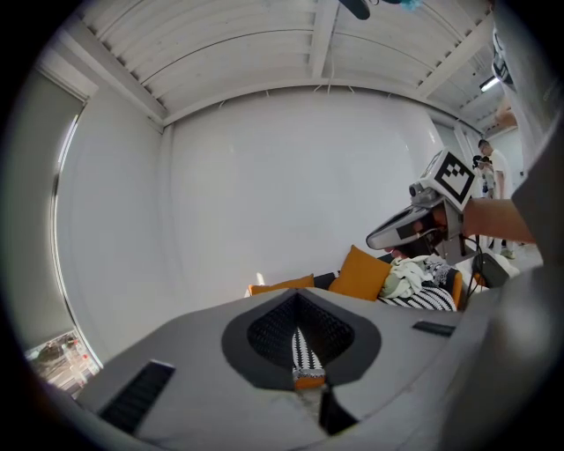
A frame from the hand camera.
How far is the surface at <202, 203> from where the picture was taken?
It's 109 cm away.

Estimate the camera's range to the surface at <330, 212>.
It's roughly 109 cm from the lens.

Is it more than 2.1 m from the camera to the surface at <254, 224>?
No

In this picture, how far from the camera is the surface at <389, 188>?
110 cm or so.

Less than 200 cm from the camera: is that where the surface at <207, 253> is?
Yes

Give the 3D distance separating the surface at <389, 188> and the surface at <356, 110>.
The distance is about 97 cm.

